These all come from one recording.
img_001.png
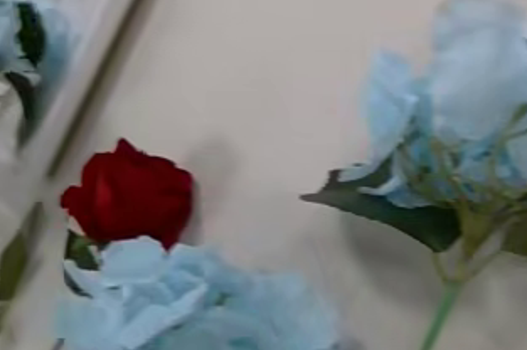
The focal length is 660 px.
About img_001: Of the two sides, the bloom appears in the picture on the left.
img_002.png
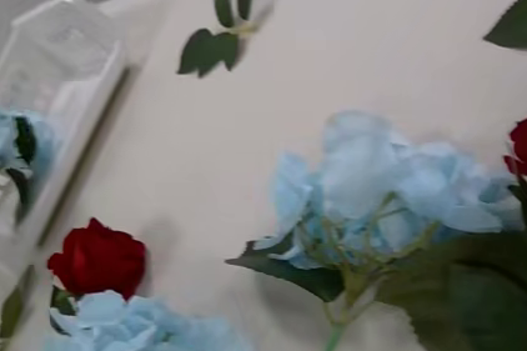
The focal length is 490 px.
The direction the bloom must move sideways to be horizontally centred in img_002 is right.
